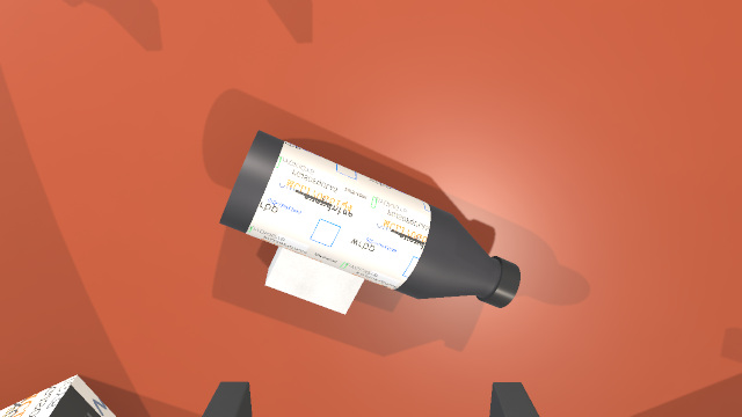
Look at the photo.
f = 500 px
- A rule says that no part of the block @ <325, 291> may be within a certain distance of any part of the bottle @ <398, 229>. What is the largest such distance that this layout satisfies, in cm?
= 0.5
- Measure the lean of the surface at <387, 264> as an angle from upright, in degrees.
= 80
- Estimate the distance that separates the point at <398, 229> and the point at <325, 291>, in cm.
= 7.5
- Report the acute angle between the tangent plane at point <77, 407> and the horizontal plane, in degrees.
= 90
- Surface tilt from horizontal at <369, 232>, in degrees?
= 18
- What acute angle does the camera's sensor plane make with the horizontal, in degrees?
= 23
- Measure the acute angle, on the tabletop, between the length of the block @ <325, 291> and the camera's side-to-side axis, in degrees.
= 26
